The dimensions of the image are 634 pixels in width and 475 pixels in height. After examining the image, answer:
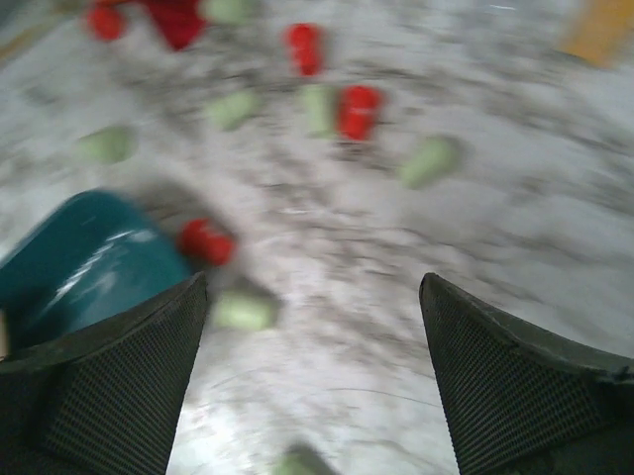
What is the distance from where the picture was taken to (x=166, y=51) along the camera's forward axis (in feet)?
1.461

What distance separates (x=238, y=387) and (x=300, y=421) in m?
0.060

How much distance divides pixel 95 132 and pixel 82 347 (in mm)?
431

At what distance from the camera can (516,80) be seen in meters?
0.354

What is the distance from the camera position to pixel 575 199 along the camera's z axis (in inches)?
12.48

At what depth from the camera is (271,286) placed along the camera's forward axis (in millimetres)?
346

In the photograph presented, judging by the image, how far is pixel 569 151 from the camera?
32.8 centimetres

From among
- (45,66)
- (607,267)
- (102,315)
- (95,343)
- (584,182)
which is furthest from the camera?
(45,66)

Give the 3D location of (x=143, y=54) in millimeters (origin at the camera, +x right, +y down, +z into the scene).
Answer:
(-206, -217, 452)

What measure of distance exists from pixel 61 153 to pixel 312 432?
400 mm

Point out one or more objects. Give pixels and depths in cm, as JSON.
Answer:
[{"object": "red capsule", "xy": [206, 242], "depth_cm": 33.8}, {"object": "basket", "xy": [78, 266], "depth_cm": 37.5}]

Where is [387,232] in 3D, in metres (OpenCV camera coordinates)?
(0.060, -0.007, 0.339)

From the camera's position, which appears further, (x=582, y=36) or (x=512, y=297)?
(x=582, y=36)

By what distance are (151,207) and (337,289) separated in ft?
0.685

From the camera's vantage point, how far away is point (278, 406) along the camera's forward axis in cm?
31.8

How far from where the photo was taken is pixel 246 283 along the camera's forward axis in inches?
13.83

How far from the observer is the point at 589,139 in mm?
328

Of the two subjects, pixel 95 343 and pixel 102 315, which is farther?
pixel 102 315
